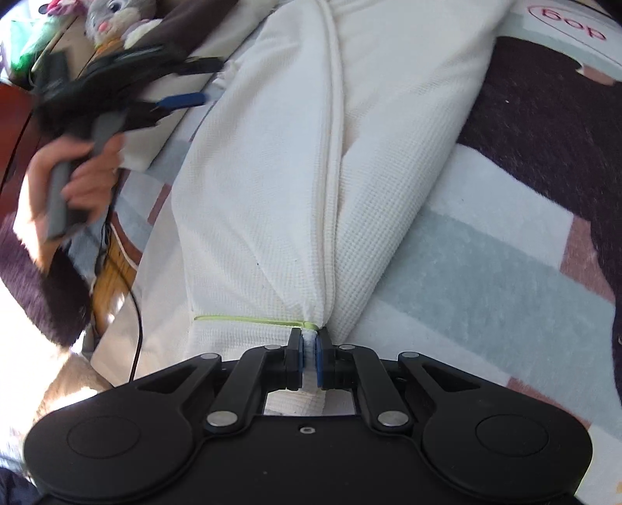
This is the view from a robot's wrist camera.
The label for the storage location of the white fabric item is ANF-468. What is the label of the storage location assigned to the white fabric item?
ANF-468
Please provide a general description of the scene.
A black gripper in the foreground is at the edge of a textured white fabric item lying on a patterned covering with grey, white, reddish and dark brown areas. At the left, a hand holds a dark handheld device with a cable nearby. Soft toys are visible in the upper left corner.
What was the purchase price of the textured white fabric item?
The purchase price cannot be determined from the photo.
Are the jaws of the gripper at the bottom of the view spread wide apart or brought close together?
Brought close together
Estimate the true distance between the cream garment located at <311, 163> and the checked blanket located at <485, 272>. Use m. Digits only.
0.123
